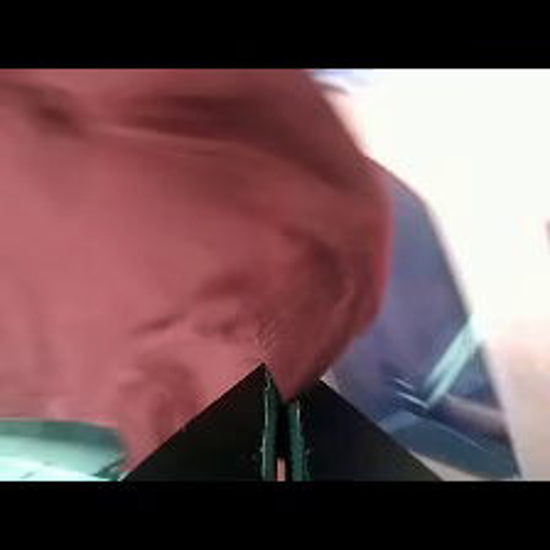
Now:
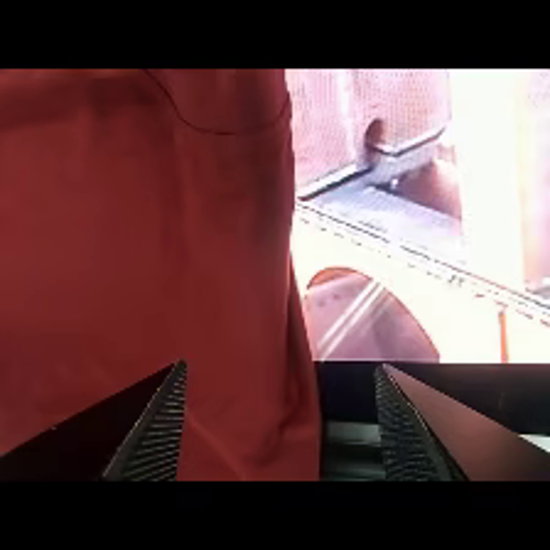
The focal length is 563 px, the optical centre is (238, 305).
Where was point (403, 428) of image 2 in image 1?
on the gripper
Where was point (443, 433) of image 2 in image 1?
on the gripper
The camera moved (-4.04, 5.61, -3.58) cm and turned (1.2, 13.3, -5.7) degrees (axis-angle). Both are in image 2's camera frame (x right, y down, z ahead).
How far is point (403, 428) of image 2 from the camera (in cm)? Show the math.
Same point in image 1: it moves with the camera, so can't triangulate
Depth by eye ≈ 14.3 cm
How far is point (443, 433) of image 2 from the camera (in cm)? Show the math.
Same point in image 1: it moves with the camera, so can't triangulate
Depth by eye ≈ 13.3 cm
